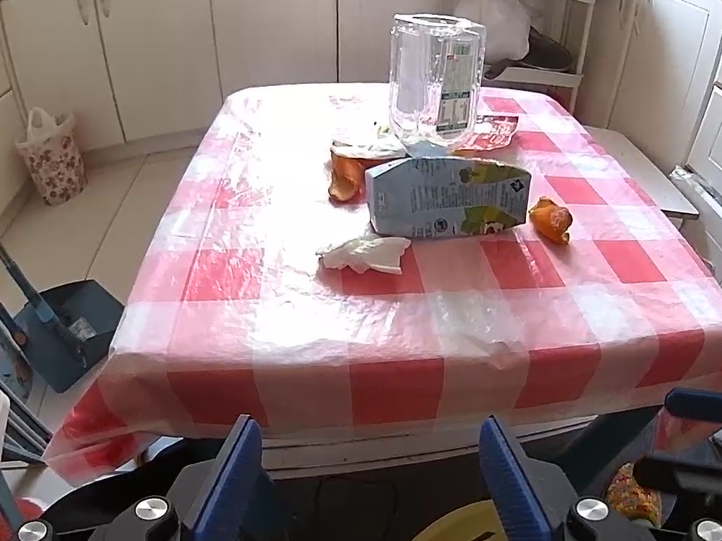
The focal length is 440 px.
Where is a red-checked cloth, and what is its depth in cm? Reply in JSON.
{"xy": [520, 327], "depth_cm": 27.1}
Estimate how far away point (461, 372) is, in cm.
25.4
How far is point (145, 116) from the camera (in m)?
1.166
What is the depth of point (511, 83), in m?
1.110
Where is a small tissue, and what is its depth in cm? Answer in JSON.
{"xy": [379, 254], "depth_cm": 29.3}
